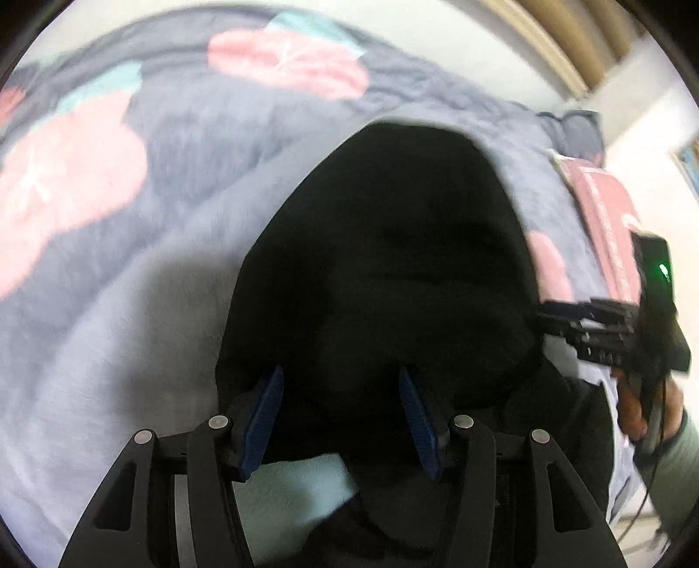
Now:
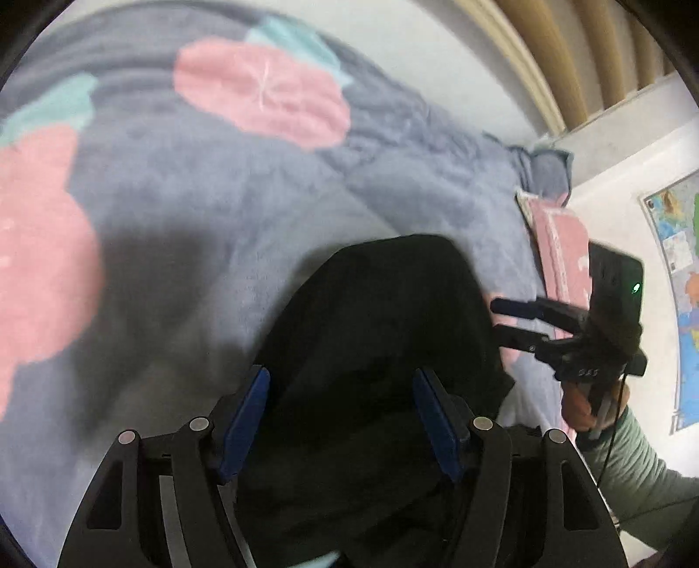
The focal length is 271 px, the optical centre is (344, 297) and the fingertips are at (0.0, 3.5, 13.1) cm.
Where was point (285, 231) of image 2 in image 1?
[309, 146]
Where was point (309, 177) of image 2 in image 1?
[331, 113]
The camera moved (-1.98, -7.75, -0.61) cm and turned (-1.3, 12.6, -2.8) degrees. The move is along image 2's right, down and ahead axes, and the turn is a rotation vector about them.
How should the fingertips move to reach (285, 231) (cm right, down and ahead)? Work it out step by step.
Match in image 1: (309, 146)
Lens distortion: too large to triangulate
Depth by eye ≈ 18.5 cm
Right of the camera ≈ -4.2 cm
Down from the camera ≈ -4.7 cm
Offset = (right, down, depth) - fingertips = (-4.2, -4.7, 18.5) - (0.0, 3.5, 13.1) = (-4.2, -8.2, 5.4) cm
Between the fingers? no
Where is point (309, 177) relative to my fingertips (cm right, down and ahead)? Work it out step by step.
Match in image 1: (331, 113)
Lens distortion: too large to triangulate
Depth by eye ≈ 21.4 cm
Right of the camera ≈ -3.0 cm
Down from the camera ≈ -10.3 cm
Offset = (right, down, depth) - fingertips = (-3.0, -10.3, 21.4) - (0.0, 3.5, 13.1) = (-3.0, -13.8, 8.3) cm
Between the fingers? no
